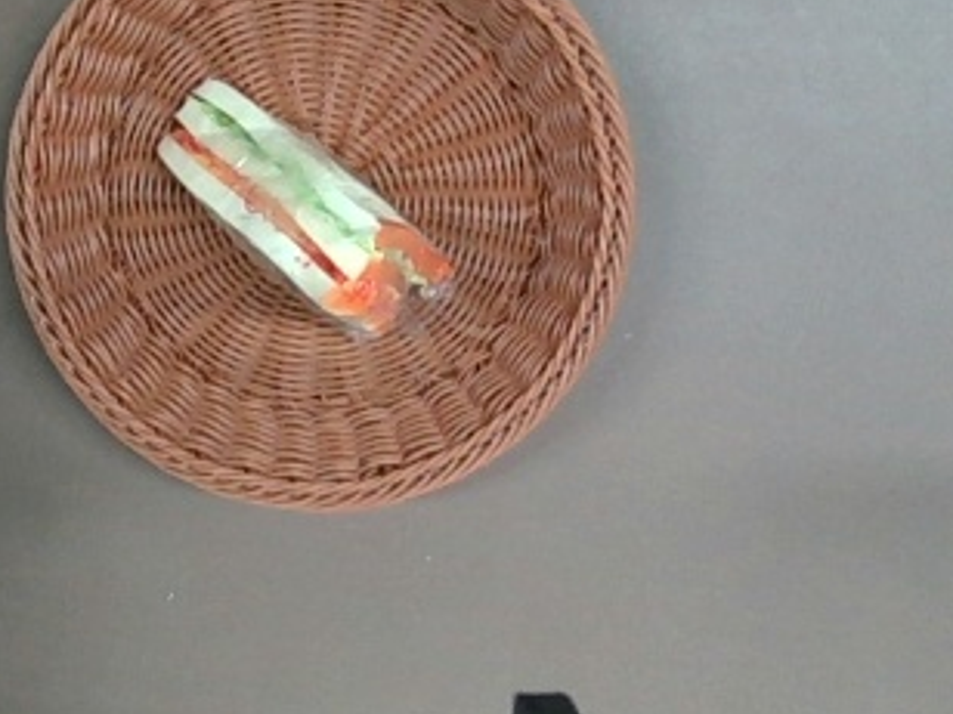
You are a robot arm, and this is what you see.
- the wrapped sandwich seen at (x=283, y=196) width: 0.053m.
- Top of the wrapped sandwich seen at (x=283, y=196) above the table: 0.132m.
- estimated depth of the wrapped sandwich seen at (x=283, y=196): 0.516m.
